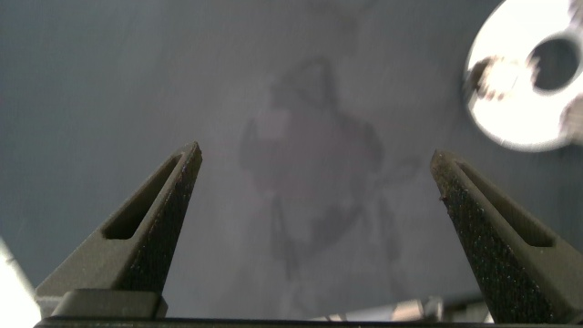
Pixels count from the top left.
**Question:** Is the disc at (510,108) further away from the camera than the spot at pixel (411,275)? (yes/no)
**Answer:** no

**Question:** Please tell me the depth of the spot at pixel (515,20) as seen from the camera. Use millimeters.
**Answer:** Roughly 236 mm from the viewpoint.

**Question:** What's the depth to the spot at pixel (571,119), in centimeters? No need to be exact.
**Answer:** Somewhere near 25 cm.

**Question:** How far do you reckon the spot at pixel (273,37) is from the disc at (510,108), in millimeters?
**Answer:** Just about 215 mm.

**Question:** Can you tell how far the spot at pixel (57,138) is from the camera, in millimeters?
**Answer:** I'd estimate 285 mm.

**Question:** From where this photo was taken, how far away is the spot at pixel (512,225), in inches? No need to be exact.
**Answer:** I'd estimate 3 in.

